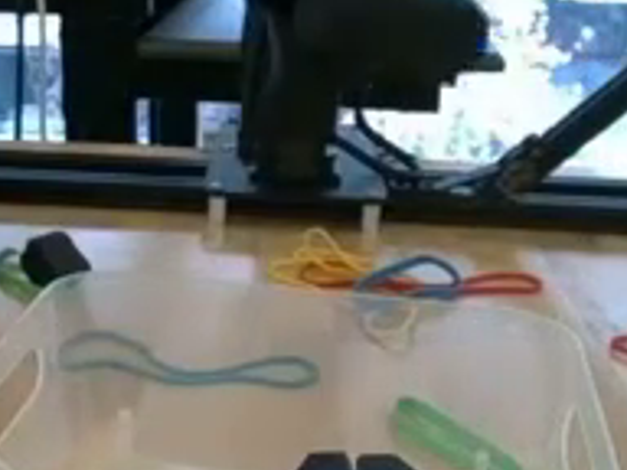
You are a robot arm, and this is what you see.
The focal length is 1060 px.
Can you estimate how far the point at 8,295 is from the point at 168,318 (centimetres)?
Around 20.7cm
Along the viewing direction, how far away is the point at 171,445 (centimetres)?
Around 44.2cm
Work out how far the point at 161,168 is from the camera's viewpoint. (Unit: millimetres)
Around 789mm
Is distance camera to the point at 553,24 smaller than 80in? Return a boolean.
False
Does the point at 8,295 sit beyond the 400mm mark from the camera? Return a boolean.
True
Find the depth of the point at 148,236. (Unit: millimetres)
Around 689mm
